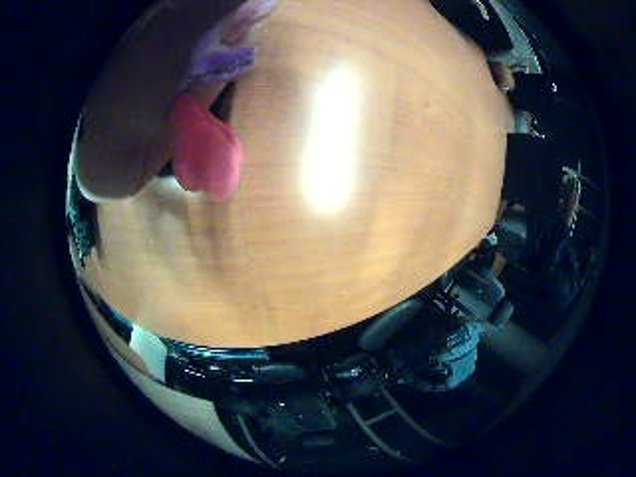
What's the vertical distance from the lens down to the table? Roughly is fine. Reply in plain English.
The camera is 0.10 metres above the table.
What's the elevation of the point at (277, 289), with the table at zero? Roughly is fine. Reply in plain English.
The point at (277, 289) is 0.00 metres above the table.
